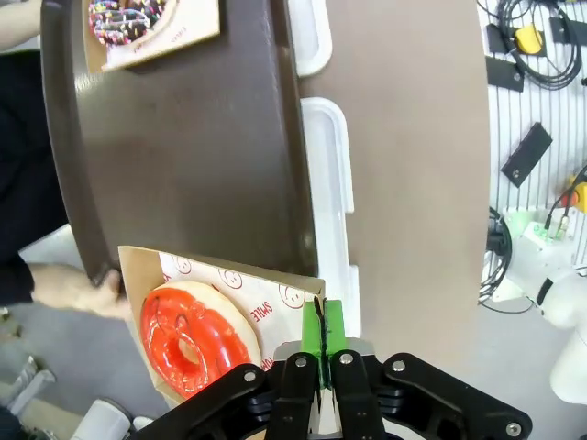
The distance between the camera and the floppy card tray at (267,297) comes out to 17.8 centimeters.
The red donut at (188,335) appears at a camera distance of 17.4 centimeters.
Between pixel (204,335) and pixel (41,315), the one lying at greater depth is pixel (41,315).
